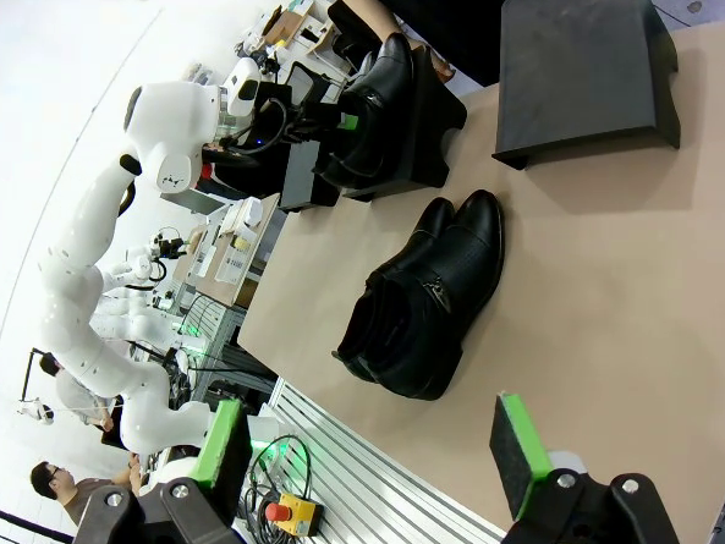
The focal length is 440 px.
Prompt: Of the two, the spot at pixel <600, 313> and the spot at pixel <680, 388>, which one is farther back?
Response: spot at pixel <600, 313>

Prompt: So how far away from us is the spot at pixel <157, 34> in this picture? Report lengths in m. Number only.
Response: 5.016

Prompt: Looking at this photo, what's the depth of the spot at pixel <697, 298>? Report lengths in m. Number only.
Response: 0.293

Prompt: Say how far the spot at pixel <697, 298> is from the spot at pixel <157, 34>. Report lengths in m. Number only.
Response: 6.533

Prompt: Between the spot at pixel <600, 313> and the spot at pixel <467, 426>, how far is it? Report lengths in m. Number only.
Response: 0.185

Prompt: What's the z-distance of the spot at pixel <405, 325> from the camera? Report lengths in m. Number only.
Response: 0.476

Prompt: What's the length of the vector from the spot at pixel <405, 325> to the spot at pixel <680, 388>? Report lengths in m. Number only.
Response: 0.287

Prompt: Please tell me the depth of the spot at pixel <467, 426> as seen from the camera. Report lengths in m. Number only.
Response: 0.449

